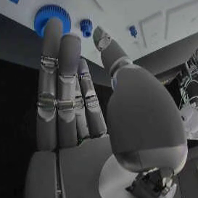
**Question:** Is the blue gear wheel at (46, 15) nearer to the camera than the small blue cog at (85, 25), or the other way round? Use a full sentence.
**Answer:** Of the small blue cog at (85, 25) and the blue gear wheel at (46, 15), the shallower in depth is the blue gear wheel.

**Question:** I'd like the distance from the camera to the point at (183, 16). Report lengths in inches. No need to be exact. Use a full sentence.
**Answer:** The depth of the point at (183, 16) is 5 in.

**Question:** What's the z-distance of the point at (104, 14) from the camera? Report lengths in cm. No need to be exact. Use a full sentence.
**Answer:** The point at (104, 14) is at a depth of 14 cm.

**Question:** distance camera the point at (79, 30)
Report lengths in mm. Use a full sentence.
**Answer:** The point at (79, 30) appears at a camera distance of 163 mm.

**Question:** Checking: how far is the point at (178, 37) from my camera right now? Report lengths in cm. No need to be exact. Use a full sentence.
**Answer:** The camera sees the point at (178, 37) at a depth of 22 cm.

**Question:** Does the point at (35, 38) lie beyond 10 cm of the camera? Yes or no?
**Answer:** Yes.

